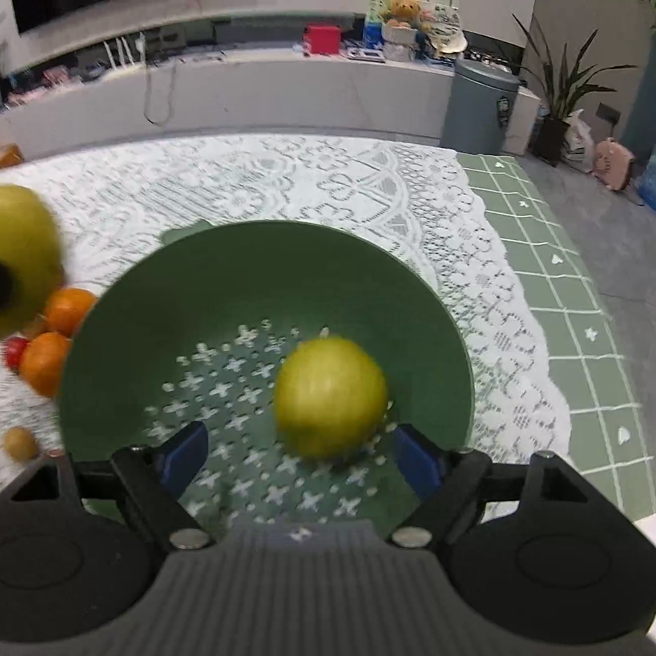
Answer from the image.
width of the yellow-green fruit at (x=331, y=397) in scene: 6 centimeters.
